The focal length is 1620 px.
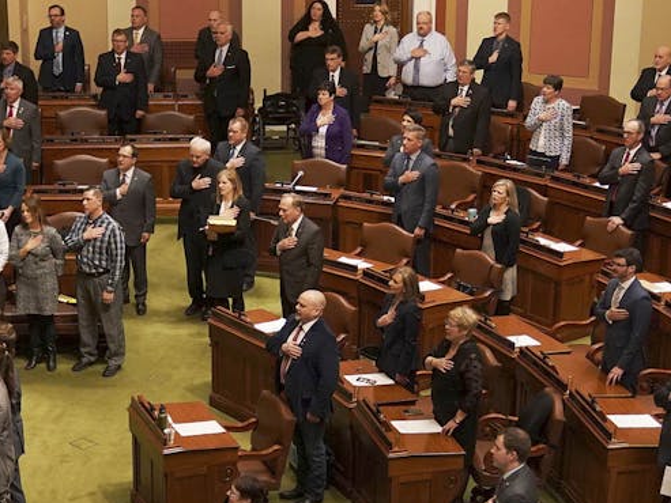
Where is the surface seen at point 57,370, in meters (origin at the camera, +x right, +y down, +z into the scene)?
(-2.29, 0.98, 13.21)

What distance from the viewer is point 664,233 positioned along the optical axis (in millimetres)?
14528

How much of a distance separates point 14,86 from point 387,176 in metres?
3.64

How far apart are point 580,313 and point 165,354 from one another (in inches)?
137

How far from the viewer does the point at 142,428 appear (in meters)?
10.7

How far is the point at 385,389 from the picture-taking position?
1106cm

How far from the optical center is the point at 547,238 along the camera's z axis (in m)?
14.3

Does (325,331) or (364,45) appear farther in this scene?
(364,45)

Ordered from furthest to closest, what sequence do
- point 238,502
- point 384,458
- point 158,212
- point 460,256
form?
1. point 158,212
2. point 460,256
3. point 384,458
4. point 238,502

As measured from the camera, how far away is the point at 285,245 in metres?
12.8

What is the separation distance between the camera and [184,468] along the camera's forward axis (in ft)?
33.5

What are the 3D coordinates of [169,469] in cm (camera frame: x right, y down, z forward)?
(-105, 139, 1016)

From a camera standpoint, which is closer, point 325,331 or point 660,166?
point 325,331

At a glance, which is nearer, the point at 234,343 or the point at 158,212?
the point at 234,343

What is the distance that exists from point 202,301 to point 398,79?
16.3 ft

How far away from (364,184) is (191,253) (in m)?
2.89

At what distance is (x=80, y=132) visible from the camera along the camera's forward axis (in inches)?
670

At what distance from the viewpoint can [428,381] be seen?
11888 millimetres

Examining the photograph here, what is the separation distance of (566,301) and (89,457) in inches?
170

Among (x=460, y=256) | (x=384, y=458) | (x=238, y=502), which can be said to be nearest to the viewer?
(x=238, y=502)

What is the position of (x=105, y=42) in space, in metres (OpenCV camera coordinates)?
(-2.72, -2.46, 19.10)

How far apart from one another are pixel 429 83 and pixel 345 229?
3247 mm

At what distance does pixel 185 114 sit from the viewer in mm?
17476
